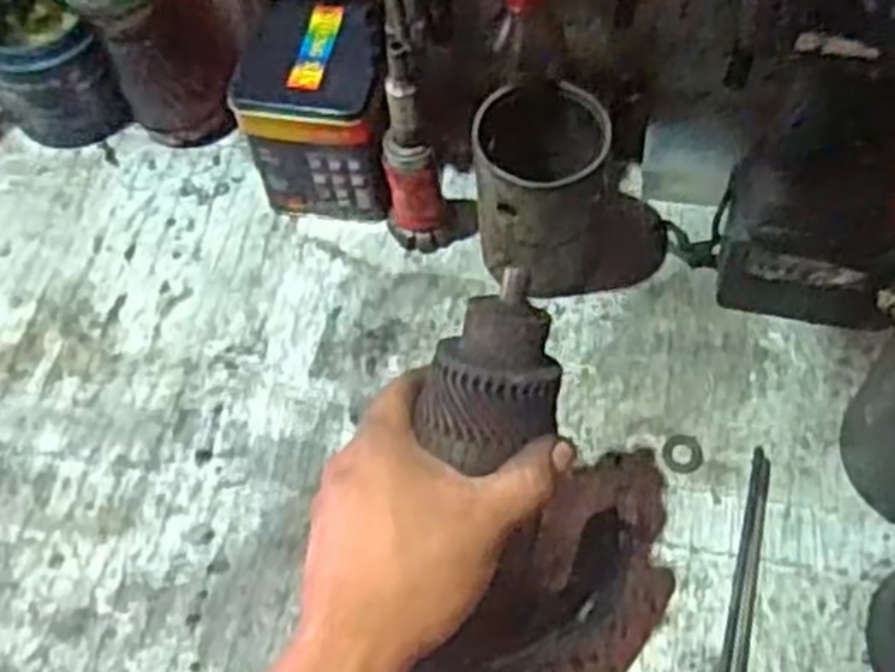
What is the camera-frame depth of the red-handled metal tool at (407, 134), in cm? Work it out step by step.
Opposite edges: (401, 43), (424, 253)
True size parallel to the image plane ≈ 14.4 cm
Size in the image = sqrt((424 - 401)^2 + (253 - 43)^2) = 211 px
Focal length ≈ 1000 px
Depth = focal length * true size / size in the image = 1000 * 14.4 / 211 = 68.2 cm
